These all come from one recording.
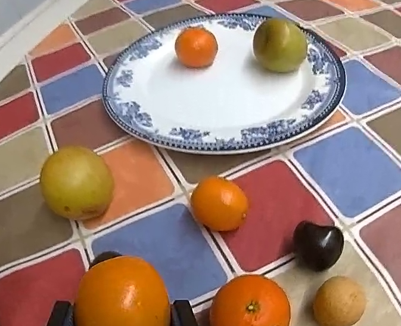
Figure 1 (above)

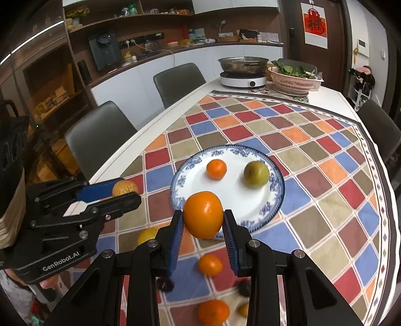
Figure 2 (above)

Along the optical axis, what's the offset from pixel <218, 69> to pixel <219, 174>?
Something like -136.1 cm.
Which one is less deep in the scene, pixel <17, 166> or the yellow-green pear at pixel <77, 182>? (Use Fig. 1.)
Going with the yellow-green pear at pixel <77, 182>.
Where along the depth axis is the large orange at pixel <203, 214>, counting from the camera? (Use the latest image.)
Its depth is about 10.5 cm.
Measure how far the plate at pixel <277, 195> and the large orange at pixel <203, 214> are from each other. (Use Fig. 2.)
About 19.1 cm apart.
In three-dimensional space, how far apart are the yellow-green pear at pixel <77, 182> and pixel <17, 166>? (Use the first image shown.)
My estimate is 11.1 cm.
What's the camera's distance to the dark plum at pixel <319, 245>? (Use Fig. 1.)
I'd say 18.7 cm.
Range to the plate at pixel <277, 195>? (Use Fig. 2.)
Roughly 24.6 cm.
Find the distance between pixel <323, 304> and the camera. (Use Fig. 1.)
It's about 16.8 cm away.
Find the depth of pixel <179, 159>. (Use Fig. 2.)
About 37.1 cm from the camera.
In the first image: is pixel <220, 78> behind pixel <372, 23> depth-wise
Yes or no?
no
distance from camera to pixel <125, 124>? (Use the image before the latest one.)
It's roughly 28.3 cm from the lens.
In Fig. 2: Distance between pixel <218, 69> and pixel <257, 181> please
The distance is about 193.1 cm.
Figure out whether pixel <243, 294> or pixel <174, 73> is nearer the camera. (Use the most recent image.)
pixel <243, 294>
